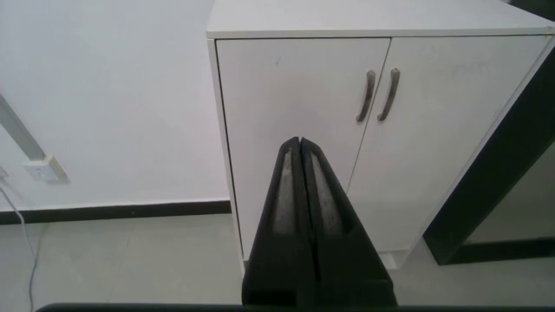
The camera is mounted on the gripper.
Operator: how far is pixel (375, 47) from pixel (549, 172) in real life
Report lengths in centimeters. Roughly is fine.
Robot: 53
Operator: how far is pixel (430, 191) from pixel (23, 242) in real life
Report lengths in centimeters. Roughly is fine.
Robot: 117
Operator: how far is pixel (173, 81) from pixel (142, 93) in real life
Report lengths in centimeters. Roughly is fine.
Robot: 8
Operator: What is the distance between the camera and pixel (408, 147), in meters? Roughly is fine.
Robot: 0.49
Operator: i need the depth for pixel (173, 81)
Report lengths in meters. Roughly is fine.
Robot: 0.64
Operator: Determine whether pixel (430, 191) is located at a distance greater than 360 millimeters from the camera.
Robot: Yes
